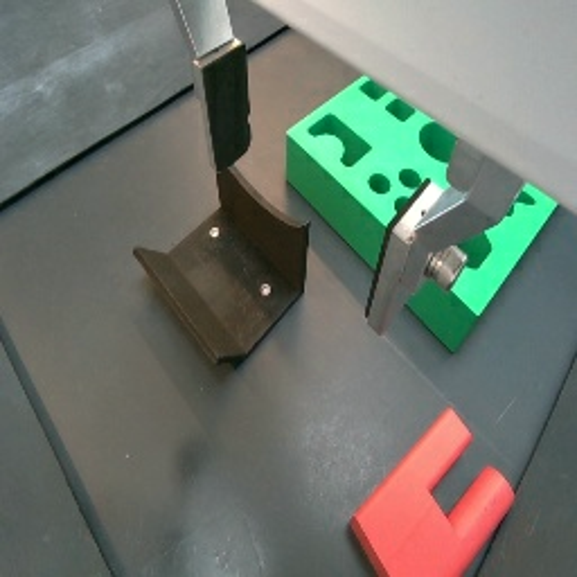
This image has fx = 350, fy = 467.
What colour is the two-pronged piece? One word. Red
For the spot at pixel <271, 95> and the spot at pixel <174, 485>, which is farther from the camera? The spot at pixel <271, 95>
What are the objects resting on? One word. Table
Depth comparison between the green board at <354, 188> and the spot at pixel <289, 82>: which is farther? The spot at pixel <289, 82>
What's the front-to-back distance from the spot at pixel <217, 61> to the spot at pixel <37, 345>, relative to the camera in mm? Roughly 165 millimetres
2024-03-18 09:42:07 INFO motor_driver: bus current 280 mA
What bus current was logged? The logged bus current was 280 mA.
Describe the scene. A gripper's two metal fingers reach in over a dark, flat surface. Below them are a black angled holder with two screws, a block with variously shaped holes, and a two-pronged piece near the bottom edge.
